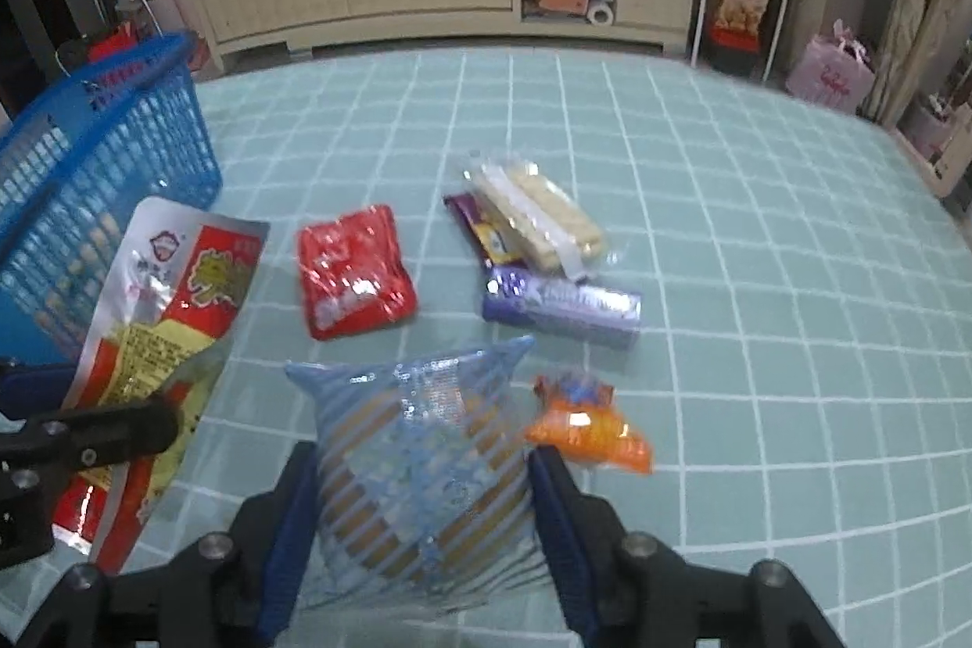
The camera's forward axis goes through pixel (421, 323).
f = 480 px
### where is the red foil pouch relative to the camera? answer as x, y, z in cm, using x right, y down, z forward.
-4.0, -3.0, 26.0

